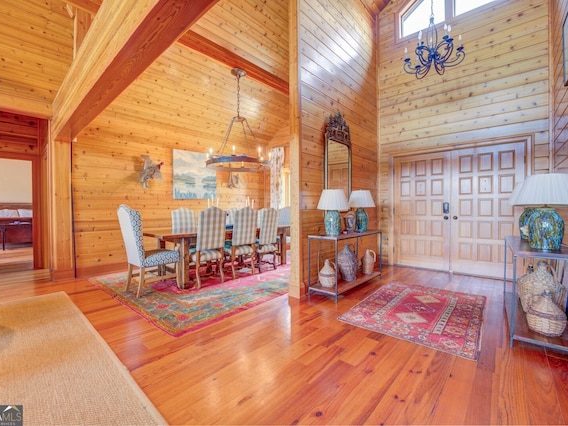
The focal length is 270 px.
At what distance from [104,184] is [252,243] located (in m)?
2.80

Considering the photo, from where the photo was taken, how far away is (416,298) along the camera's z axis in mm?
3155

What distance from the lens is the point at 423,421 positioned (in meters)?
1.33

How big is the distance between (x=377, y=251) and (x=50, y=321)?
469cm

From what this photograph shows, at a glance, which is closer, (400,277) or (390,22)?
(400,277)

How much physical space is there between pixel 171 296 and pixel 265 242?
168cm

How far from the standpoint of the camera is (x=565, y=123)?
9.26ft

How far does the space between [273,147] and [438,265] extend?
4.79m

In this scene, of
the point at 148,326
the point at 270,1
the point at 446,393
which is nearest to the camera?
the point at 446,393

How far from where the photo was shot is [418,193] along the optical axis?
187 inches

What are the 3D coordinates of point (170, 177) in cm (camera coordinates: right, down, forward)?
(-231, -72, 543)

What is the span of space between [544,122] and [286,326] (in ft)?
14.2

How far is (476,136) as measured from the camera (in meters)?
4.18

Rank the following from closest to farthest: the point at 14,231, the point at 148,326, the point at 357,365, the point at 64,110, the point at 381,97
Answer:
1. the point at 357,365
2. the point at 148,326
3. the point at 64,110
4. the point at 381,97
5. the point at 14,231

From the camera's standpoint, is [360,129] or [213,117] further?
[213,117]

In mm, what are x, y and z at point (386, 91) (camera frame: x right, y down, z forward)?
(1909, -2267, 5041)

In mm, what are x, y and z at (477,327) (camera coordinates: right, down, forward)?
(1702, 1008, 2392)

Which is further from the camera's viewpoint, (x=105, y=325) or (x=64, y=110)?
(x=64, y=110)

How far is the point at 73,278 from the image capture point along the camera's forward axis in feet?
13.5

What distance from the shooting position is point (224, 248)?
13.6ft

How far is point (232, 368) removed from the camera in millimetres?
1769

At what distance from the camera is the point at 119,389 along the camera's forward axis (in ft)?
5.11

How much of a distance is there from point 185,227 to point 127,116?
2214mm
